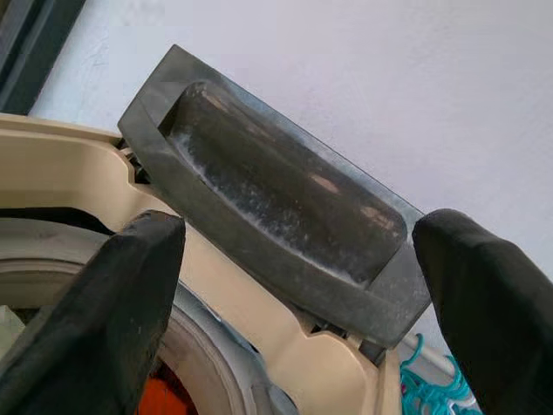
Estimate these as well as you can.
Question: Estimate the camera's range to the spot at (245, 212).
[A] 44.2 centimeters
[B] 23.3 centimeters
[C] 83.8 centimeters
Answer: A

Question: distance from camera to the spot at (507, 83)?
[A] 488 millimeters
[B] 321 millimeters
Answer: A

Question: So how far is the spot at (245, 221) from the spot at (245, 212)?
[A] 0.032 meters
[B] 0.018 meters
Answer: B

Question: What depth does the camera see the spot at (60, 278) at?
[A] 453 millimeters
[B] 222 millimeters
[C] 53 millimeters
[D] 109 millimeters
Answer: A

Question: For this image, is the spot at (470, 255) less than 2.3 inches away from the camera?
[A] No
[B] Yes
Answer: A

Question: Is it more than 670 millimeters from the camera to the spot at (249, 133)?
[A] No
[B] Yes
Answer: A

